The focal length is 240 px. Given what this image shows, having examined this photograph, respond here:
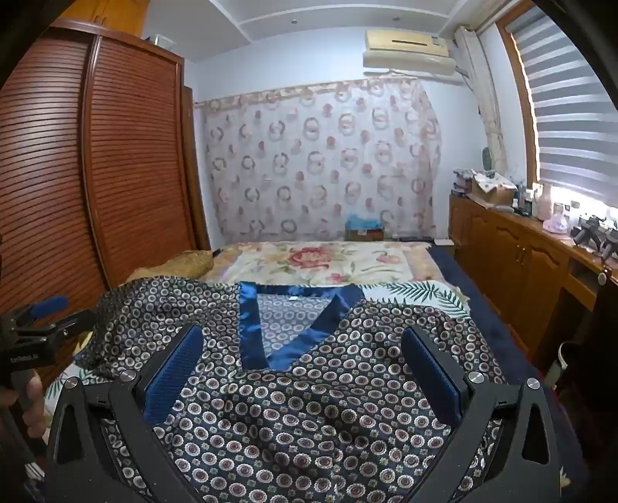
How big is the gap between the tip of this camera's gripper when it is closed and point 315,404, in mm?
141

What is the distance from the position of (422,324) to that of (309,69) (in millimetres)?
2296

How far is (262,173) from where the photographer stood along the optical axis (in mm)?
2143

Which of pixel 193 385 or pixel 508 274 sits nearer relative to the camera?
pixel 193 385

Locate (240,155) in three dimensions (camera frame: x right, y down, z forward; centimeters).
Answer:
(-60.6, -97.6, 210.2)

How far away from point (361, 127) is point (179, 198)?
1606 millimetres

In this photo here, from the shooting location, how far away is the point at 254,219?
231.7 centimetres

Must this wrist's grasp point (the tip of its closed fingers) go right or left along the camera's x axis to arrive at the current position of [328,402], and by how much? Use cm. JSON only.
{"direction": "right", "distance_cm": 2.4}

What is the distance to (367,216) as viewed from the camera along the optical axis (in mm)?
2130

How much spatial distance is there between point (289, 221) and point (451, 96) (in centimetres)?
207.0

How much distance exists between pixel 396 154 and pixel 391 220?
618mm

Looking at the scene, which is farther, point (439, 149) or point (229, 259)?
point (439, 149)

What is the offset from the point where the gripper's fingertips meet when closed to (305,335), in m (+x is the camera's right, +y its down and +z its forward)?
(0.002, 0.080, 0.211)

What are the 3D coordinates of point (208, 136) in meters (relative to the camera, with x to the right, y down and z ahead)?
(-0.962, -1.214, 2.064)

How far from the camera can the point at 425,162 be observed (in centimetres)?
184.2

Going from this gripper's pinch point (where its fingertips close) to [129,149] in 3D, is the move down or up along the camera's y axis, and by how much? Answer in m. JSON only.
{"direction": "up", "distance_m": 0.548}

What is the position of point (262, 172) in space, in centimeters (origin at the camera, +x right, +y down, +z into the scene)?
(-38.2, -79.6, 213.9)

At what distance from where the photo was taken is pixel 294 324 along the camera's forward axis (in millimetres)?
368

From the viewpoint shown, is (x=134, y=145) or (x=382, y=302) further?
(x=134, y=145)

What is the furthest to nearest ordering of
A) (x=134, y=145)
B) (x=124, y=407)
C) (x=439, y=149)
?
1. (x=439, y=149)
2. (x=134, y=145)
3. (x=124, y=407)

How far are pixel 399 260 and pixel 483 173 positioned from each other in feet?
4.053

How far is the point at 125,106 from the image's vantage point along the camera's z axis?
719 mm

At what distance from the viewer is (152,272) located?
0.465 metres

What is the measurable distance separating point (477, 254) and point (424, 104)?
1405 millimetres

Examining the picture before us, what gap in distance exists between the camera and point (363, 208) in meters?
2.119

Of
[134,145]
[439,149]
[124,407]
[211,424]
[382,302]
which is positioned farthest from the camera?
[439,149]

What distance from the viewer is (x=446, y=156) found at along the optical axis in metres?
1.798
